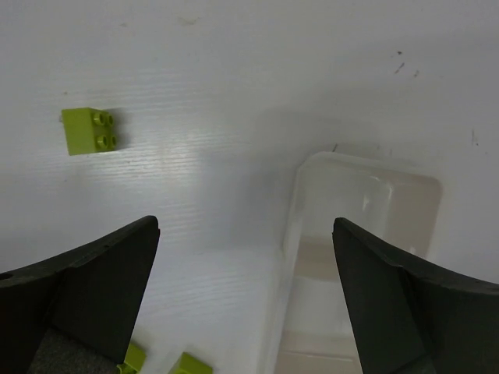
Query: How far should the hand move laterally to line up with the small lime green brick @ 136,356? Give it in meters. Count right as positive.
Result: -0.097
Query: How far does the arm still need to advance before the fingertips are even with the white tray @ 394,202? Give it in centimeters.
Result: 7.3
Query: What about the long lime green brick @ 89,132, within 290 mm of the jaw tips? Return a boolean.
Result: true
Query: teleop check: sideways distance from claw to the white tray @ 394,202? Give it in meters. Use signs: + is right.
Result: +0.121
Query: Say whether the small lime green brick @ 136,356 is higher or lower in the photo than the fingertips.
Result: lower
